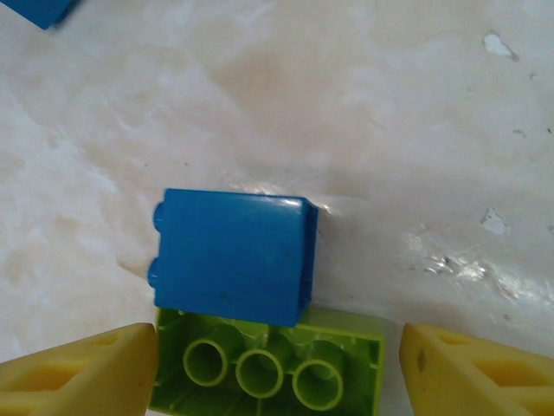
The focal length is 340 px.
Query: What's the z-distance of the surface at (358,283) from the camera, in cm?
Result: 10.9 cm
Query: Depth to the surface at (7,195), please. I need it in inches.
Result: 5.5 in
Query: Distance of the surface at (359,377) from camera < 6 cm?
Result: nope
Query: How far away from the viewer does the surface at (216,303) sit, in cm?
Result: 8.6 cm
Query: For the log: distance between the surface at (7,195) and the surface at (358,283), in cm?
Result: 14.5 cm
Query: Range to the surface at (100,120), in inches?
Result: 5.2 in
